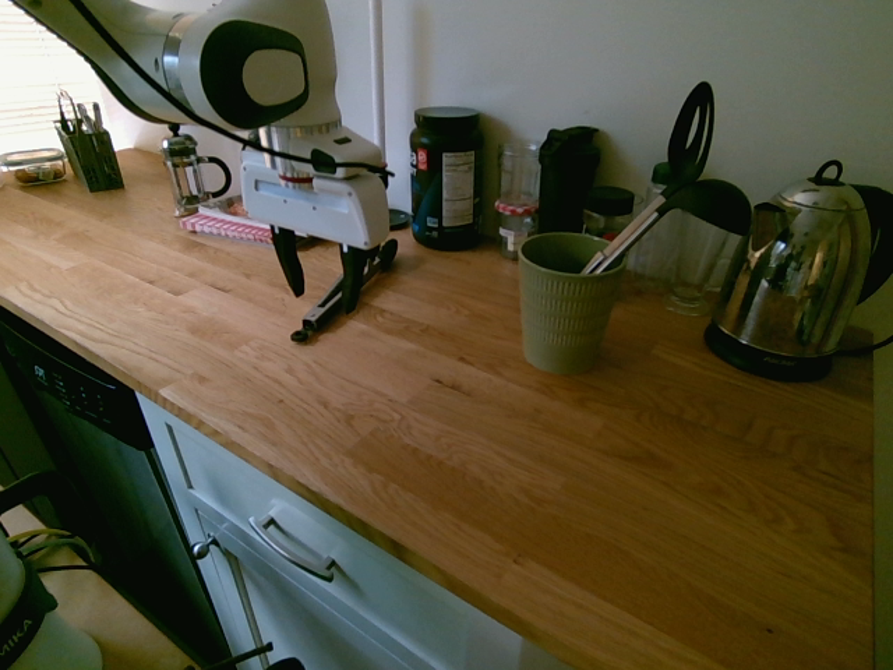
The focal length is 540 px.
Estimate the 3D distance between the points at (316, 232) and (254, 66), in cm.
19.7
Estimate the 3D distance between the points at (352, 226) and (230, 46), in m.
0.199
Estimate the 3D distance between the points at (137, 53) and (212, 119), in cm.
8.6
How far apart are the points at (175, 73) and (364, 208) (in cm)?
20.0
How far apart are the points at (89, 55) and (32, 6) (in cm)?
5.4
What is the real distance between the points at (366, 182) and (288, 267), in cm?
18.0
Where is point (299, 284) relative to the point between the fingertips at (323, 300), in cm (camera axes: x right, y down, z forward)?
-3.3, -2.2, 1.2
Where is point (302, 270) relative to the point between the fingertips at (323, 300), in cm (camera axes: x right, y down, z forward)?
-2.9, -4.0, 0.9
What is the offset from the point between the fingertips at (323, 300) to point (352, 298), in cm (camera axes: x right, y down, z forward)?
4.3, -0.1, -3.2
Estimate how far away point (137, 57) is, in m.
0.471
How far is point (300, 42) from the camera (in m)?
0.495
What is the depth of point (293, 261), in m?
0.686
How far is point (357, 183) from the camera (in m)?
0.562
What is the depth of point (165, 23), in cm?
46.8
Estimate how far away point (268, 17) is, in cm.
47.6
